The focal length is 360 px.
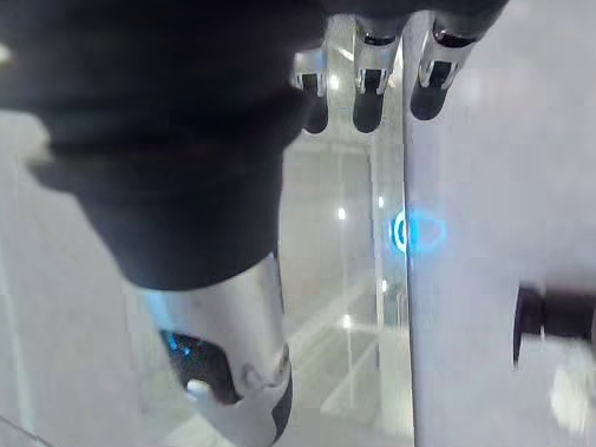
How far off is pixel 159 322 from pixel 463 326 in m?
0.43

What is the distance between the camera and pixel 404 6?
0.07 metres

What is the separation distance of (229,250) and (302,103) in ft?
0.10

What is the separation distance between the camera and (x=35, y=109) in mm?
47

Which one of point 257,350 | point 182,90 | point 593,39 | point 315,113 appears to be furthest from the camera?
point 593,39

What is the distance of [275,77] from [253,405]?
0.06m

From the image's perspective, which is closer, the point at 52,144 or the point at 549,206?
the point at 52,144

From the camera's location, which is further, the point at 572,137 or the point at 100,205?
the point at 572,137

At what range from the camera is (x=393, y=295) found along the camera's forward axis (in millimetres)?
464

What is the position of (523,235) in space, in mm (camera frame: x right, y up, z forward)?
(247, -13, 382)

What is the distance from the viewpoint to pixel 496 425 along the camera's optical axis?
408 millimetres

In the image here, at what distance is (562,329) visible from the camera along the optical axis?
1.192 feet

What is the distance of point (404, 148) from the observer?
0.45 m

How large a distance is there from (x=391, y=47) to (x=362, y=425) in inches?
19.84

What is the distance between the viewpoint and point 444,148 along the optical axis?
0.42m

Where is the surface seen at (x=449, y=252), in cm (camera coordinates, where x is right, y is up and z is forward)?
(18.3, -3.5, 42.6)

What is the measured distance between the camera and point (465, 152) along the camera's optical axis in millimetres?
409

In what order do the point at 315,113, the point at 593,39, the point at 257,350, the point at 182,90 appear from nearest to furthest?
the point at 182,90 → the point at 257,350 → the point at 315,113 → the point at 593,39

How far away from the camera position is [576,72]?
349 mm

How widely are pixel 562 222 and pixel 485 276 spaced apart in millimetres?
96

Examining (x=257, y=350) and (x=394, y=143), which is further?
(x=394, y=143)

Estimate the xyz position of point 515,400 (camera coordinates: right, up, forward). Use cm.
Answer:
(24.3, -19.7, 39.5)
